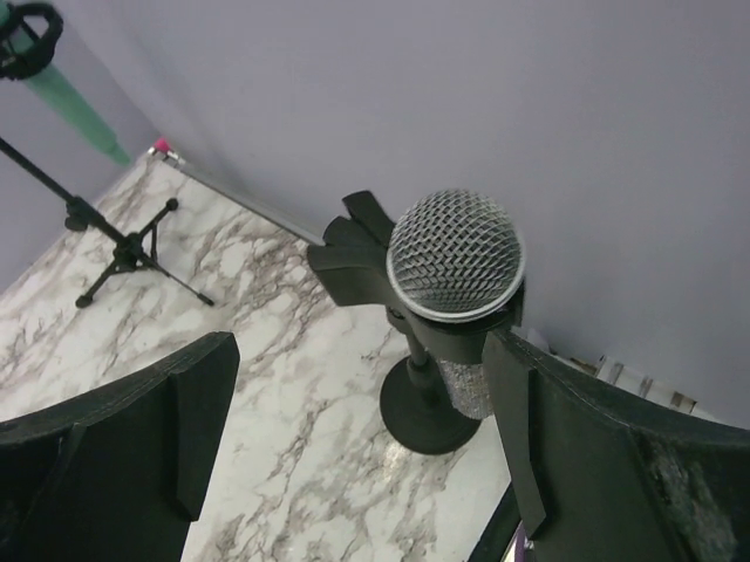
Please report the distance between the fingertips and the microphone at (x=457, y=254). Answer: That's about 4.7 cm.
